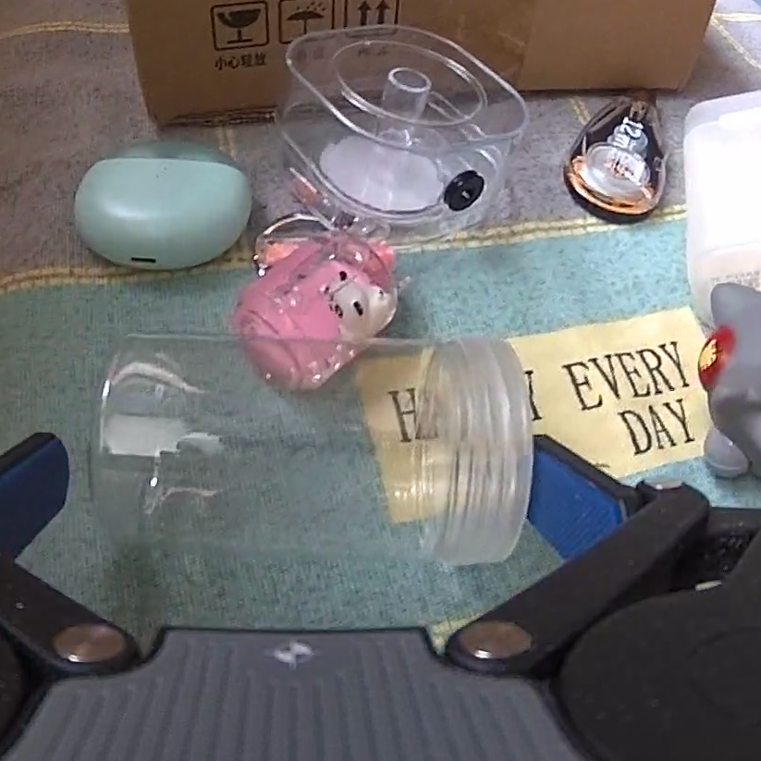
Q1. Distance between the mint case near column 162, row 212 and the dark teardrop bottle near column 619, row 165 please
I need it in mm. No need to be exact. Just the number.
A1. 170

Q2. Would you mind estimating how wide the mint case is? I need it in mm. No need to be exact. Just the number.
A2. 59

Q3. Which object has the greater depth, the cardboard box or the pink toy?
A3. cardboard box

